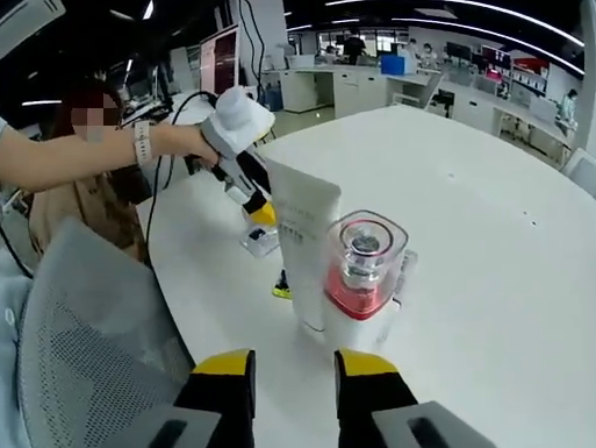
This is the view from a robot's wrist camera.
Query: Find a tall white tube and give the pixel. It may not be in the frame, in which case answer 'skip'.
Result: column 306, row 242
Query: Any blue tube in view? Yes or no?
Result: No.
